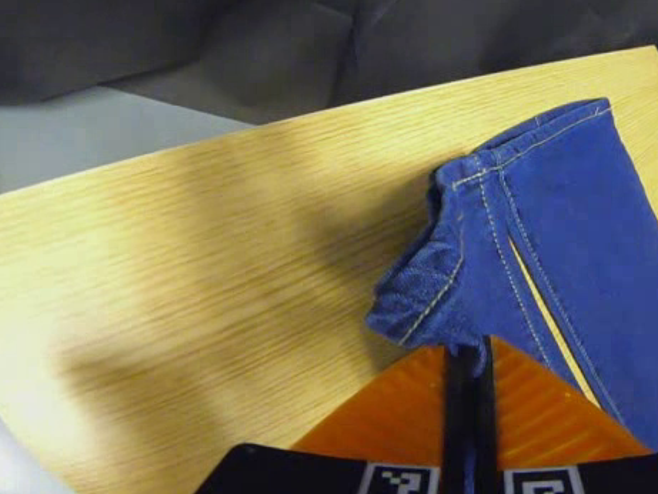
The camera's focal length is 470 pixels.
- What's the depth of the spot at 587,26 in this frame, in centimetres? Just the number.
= 50.2
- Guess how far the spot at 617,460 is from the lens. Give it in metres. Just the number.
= 0.067
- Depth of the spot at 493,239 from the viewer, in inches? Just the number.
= 10.0
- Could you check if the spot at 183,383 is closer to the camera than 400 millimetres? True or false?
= True
